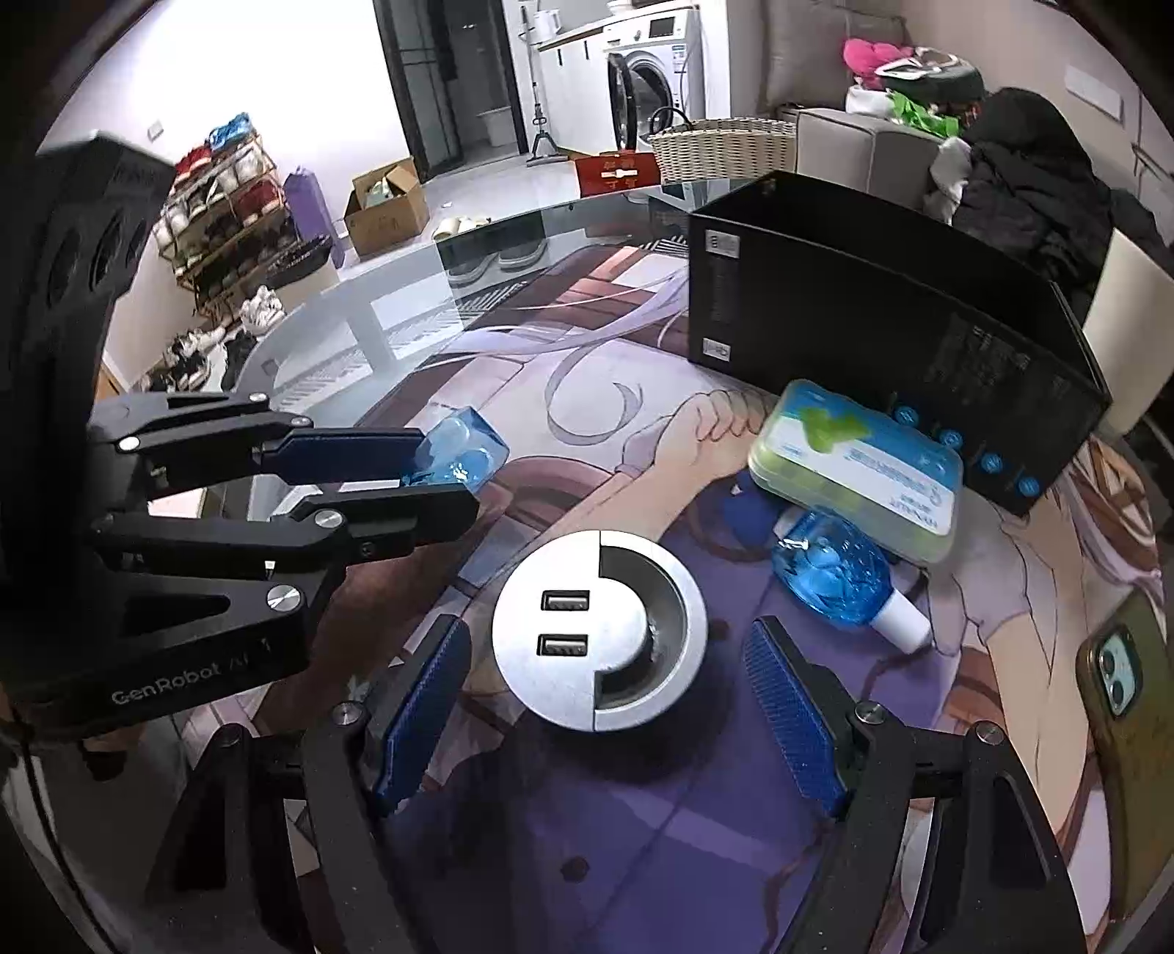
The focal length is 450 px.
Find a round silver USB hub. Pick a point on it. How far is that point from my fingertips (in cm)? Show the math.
Where the fingertips would meet: at (611, 633), depth ≈ 12.9 cm
Round silver USB hub: at (599, 632), depth ≈ 11.3 cm
Ahead = object depth - fingertip depth = 11.3 - 12.9 = -1.6 cm
Right of the fingertips ≈ -0.3 cm
Down from the fingertips ≈ -0.5 cm
Straight-line distance = √(ahead² + right² + down²) = √((-1.6)² + (-0.3)² + (-0.5)²) = 1.7 cm
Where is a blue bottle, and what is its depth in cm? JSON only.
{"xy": [837, 577], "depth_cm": 12.5}
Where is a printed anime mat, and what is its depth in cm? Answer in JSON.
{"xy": [661, 867], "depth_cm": 9.1}
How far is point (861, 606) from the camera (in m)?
0.12
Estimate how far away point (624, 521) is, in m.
0.15
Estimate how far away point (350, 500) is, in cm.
9.9
